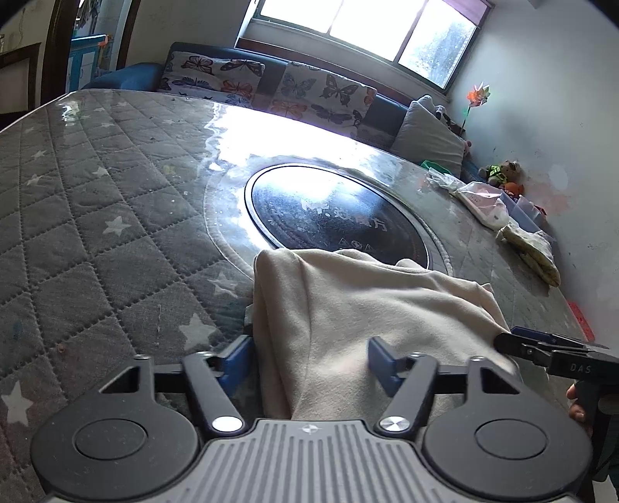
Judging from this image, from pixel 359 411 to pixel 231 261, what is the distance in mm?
144

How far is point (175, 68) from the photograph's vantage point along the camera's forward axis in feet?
4.183

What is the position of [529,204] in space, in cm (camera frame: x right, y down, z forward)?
(134.4, -40.9, 135.4)

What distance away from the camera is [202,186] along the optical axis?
274 millimetres

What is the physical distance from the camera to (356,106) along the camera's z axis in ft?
5.453

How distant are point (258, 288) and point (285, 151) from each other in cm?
31.5

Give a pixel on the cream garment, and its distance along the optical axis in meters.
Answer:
(379, 305), 0.198 meters

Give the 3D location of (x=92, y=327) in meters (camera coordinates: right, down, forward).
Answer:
(-0.133, 0.034, 0.135)

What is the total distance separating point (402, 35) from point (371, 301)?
308.6 centimetres

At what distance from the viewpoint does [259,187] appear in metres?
0.315

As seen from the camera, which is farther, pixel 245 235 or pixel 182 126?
pixel 182 126

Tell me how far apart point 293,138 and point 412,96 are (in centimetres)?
259.1

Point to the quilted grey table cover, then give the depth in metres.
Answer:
(96, 231), 0.183 metres

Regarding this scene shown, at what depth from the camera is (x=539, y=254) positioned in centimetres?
49.1

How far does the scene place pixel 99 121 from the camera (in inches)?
12.10

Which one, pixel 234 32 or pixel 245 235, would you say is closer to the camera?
pixel 245 235

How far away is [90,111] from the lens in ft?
1.064

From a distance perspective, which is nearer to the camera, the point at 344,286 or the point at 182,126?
the point at 344,286

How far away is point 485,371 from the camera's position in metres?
0.080
